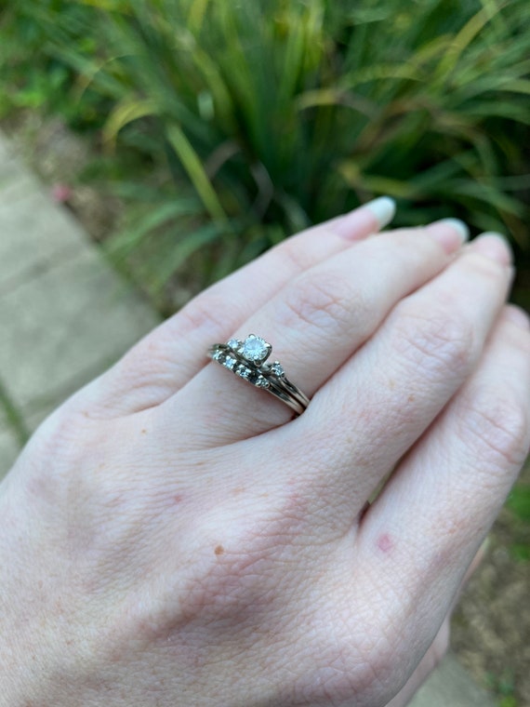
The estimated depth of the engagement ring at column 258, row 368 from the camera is 150 millimetres.
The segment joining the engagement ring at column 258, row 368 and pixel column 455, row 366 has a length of 34 millimetres.
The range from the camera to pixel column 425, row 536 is 146 millimetres.
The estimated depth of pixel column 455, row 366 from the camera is 158 millimetres.
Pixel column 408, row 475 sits 154 millimetres from the camera.
